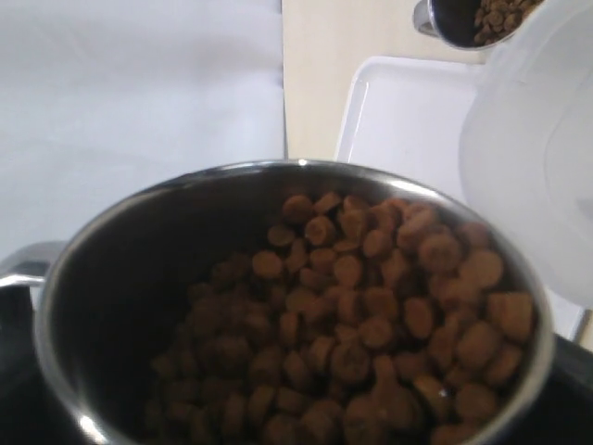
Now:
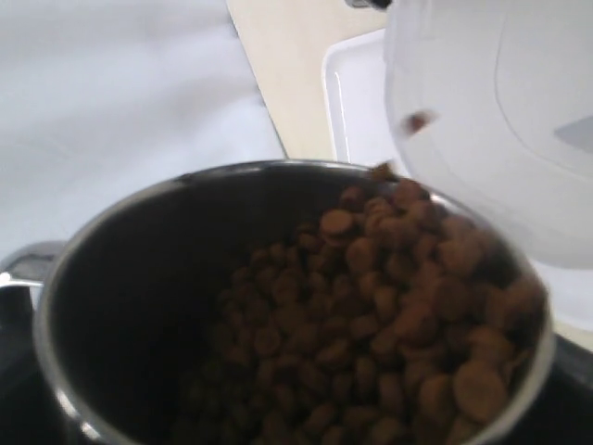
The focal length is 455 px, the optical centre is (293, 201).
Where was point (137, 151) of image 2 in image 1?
[148, 82]
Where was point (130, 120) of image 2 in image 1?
[152, 49]
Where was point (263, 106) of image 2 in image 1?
[281, 87]
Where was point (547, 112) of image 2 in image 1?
[580, 183]
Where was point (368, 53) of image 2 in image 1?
[405, 76]
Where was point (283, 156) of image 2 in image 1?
[282, 140]
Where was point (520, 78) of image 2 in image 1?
[570, 147]
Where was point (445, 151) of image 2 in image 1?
[495, 183]
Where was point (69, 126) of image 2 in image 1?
[92, 32]
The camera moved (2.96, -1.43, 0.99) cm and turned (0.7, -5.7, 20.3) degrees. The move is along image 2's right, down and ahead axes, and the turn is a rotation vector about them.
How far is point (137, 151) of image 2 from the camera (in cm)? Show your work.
In image 1: (148, 82)
Lens distortion: small
With the camera's turn undone = (148, 82) rotated by (-0.7, 5.7, -20.3) degrees = (166, 139)
Disparity in x = 166 - 137 = 29 px
Pixels from centre = 166 - 293 = -127 px
Depth = (focal length * move right - pixels from centre * move ahead) / disparity = (455 * 2.96 - (-127) * 0.99) / 29 = (1346.8 - (-125.73)) / 29 = 1472.53 / 29 = 50.8 cm
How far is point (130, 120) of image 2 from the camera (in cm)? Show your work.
In image 1: (152, 49)
Lens distortion: small
With the camera's turn undone = (152, 49) rotated by (-0.7, 5.7, -20.3) degrees = (159, 108)
Disparity in x = 159 - 130 = 29 px
Pixels from centre = 159 - 293 = -134 px
Depth = (focal length * move right - pixels from centre * move ahead) / disparity = (455 * 2.96 - (-134) * 0.99) / 29 = (1346.8 - (-132.66)) / 29 = 1479.46 / 29 = 51.0 cm
